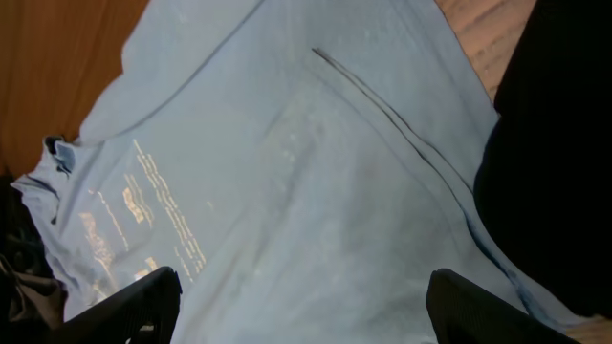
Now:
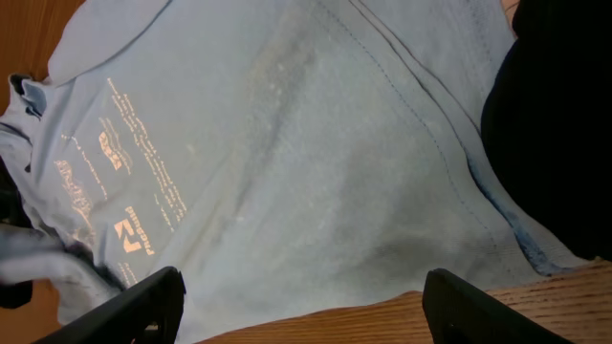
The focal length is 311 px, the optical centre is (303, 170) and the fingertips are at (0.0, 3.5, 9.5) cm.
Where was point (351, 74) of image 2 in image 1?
[357, 143]
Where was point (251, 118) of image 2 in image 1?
[266, 180]
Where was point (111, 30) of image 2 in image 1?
[139, 100]
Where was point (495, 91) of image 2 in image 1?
[485, 163]
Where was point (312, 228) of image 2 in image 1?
[327, 282]
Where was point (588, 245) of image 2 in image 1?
[587, 301]
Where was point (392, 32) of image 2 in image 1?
[391, 108]
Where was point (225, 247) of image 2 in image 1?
[243, 298]
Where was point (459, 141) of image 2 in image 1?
[458, 204]
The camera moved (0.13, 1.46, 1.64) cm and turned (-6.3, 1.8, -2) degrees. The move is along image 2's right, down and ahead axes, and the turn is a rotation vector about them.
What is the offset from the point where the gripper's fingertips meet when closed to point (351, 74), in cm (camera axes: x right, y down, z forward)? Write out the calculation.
In image 1: (357, 143)
Lens distortion: small
With the camera's turn undone = (357, 143) rotated by (6.3, -1.8, 2) degrees = (349, 110)
Shift in y = 110 - 74 = 36 px
Pixels from centre = 110 - 170 = -60 px
Depth = (focal length * move down - pixels from centre * move ahead) / shift = (311 * 1.46 - (-60) * 1.64) / 36 = (454.06 - (-98.4)) / 36 = 552.46 / 36 = 15.3 cm
Right of the camera = (x - centre x) * depth / focal length = (351 - 303) * 15.3 / 311 = 2.4 cm
Down from the camera = (y - centre y) * depth / focal length = (74 - 170) * 15.3 / 311 = -4.7 cm
From the fingertips = (right, down, depth) - fingertips = (2.4, -4.7, 15.3) - (0.0, 3.5, 9.5) = (2.4, -8.2, 5.8) cm
Between the fingers? no
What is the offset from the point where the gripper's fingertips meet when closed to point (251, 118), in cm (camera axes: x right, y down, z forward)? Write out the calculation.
In image 1: (266, 180)
Lens distortion: small
With the camera's turn undone = (266, 180) rotated by (6.3, -1.8, 2) degrees = (256, 144)
Shift in y = 144 - 118 = 26 px
Pixels from centre = 144 - 170 = -26 px
Depth = (focal length * move down - pixels from centre * move ahead) / shift = (311 * 1.46 - (-26) * 1.64) / 26 = (454.06 - (-42.64)) / 26 = 496.7 / 26 = 19.1 cm
Right of the camera = (x - centre x) * depth / focal length = (251 - 303) * 19.1 / 311 = -3.2 cm
Down from the camera = (y - centre y) * depth / focal length = (118 - 170) * 19.1 / 311 = -3.2 cm
From the fingertips = (right, down, depth) - fingertips = (-3.2, -3.2, 19.1) - (0.0, 3.5, 9.5) = (-3.2, -6.7, 9.6) cm
Between the fingers? no
